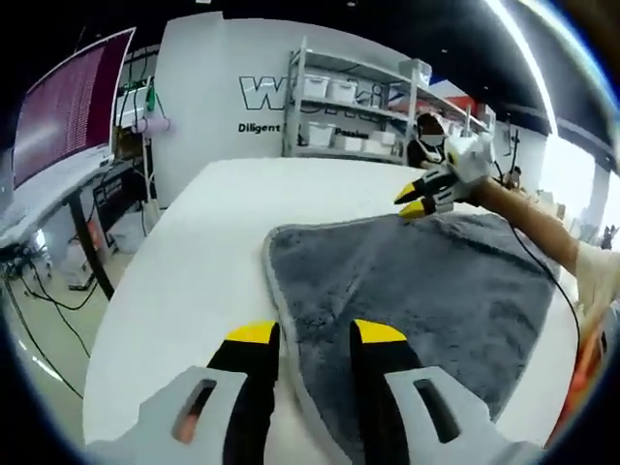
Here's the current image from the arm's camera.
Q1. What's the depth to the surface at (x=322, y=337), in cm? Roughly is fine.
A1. Around 13 centimetres

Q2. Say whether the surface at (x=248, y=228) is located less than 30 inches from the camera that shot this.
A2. Yes

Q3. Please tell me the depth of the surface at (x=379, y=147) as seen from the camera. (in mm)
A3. Around 2344 millimetres

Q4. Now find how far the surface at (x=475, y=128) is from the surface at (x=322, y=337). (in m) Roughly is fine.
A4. Around 5.33 metres

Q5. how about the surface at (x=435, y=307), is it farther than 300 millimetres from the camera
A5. No

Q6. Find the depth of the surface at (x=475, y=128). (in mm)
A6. Around 3122 millimetres

